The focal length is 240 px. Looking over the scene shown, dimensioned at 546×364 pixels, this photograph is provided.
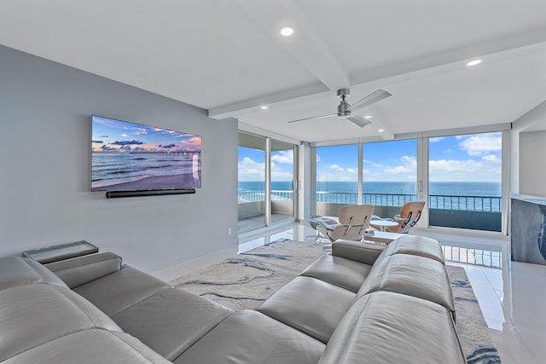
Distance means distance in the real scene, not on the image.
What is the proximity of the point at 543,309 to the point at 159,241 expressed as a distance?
411 centimetres

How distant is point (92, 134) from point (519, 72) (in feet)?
14.6

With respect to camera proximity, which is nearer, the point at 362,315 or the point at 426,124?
the point at 362,315

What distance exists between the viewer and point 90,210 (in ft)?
8.51

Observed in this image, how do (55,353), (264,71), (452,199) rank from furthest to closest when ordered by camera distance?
(452,199)
(264,71)
(55,353)

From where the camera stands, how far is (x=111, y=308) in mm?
1422

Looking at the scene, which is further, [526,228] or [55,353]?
[526,228]

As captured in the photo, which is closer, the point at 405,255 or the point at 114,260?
the point at 405,255

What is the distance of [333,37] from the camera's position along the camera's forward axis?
1.92 meters

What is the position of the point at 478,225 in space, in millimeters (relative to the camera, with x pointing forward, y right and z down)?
(5609, 4738, 1005)

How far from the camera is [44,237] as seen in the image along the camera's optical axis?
2283 millimetres

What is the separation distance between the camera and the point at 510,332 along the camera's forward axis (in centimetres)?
189

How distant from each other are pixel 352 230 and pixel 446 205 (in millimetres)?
3653

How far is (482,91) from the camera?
310cm

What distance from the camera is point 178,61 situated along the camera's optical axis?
232 cm

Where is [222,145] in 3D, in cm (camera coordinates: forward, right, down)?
(414, -87, -63)

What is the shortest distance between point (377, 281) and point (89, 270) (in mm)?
1971

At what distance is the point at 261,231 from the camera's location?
18.1ft

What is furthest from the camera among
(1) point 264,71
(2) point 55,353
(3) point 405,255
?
(1) point 264,71

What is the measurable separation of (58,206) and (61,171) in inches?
13.5

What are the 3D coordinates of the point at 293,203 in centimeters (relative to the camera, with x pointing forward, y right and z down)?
(693, 60, 61)

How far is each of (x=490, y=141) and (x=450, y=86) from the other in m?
3.33

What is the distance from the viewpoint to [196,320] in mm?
1257
